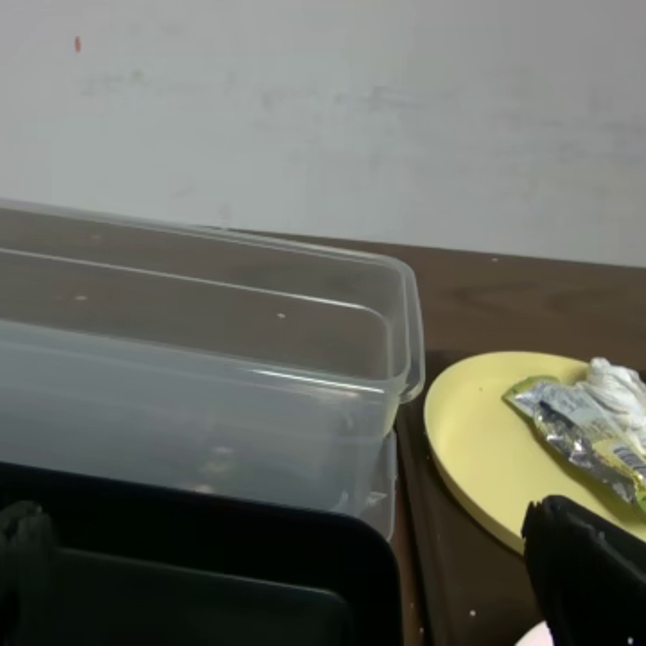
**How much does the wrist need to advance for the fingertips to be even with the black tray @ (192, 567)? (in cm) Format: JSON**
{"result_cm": 12.0}

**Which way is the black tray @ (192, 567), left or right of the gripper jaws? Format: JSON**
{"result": "left"}

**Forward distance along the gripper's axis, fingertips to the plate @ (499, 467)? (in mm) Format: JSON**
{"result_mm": 197}

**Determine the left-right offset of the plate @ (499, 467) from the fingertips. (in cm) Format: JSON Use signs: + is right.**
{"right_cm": 12.4}

